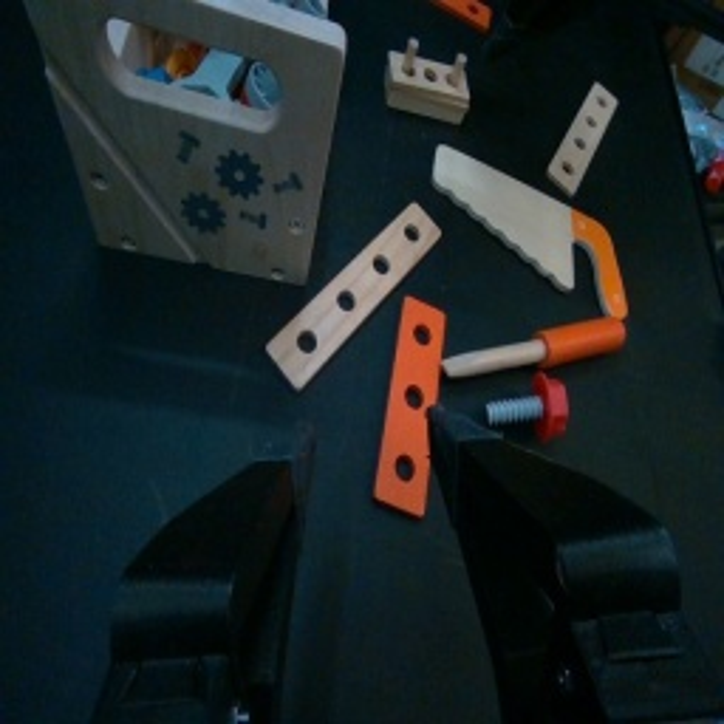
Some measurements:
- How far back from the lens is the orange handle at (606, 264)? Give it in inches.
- 12.9 inches
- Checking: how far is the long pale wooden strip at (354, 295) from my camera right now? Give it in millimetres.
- 266 millimetres
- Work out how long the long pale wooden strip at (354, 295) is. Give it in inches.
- 5.3 inches
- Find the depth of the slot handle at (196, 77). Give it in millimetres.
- 235 millimetres
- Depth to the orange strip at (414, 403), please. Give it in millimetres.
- 254 millimetres
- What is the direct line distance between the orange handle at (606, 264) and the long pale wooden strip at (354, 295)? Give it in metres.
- 0.198 metres
